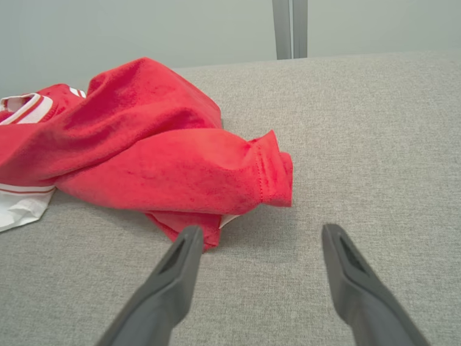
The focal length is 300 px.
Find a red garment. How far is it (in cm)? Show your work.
Position in the image: (136, 151)
Edge pixels: (85, 200), (119, 67)
Size in the image = √((119 - 85)² + (200 - 67)²) = 137 px
Actual size ≈ 10.6 cm
Distance from the camera = focal length × actual size / size in the image = 300 × 10.6 / 137 = 23.2 cm
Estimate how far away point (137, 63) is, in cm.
23.2
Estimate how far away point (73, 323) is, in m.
0.209
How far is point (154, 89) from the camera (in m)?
0.231
